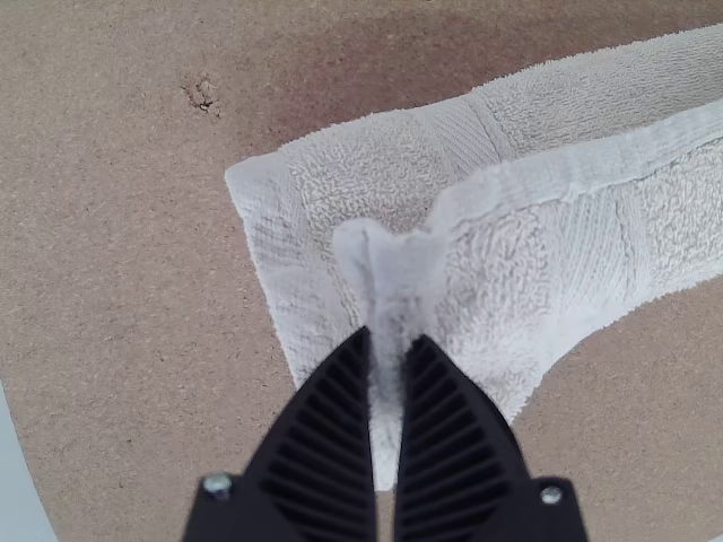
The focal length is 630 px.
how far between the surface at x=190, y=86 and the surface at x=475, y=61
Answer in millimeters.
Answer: about 111 millimetres
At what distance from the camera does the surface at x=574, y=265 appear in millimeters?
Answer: about 154 millimetres
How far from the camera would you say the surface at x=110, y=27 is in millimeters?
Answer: about 214 millimetres
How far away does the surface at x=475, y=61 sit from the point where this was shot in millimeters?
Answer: about 228 millimetres
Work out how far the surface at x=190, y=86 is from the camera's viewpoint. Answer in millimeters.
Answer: about 219 millimetres
